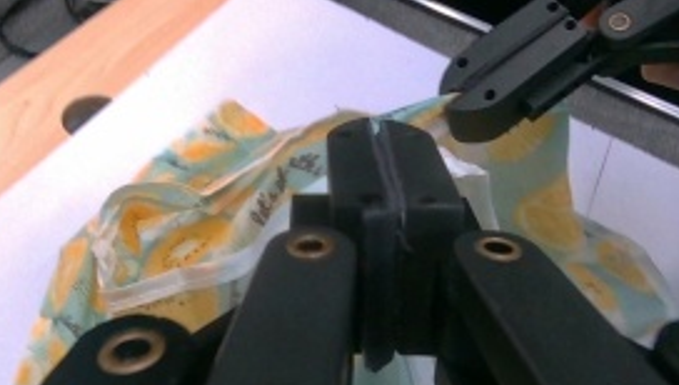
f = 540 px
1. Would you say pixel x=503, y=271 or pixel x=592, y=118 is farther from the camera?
pixel x=592, y=118
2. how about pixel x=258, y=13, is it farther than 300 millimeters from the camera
yes
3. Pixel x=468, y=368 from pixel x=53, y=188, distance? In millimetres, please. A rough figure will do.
385 millimeters
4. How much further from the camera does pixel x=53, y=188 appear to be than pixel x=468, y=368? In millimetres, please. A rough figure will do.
310 millimeters
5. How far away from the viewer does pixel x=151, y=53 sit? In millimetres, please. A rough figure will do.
515 millimeters
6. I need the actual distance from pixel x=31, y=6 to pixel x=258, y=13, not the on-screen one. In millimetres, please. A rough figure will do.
1137 millimeters
